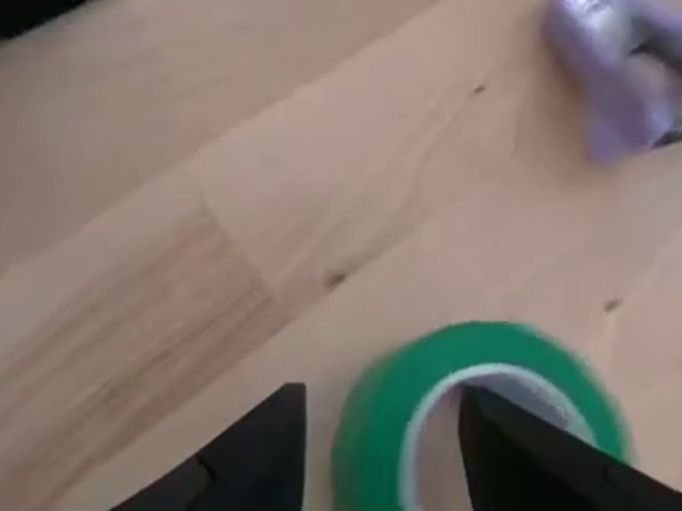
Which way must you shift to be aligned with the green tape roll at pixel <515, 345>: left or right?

right

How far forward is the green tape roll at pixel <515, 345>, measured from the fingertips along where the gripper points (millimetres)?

about 14 millimetres

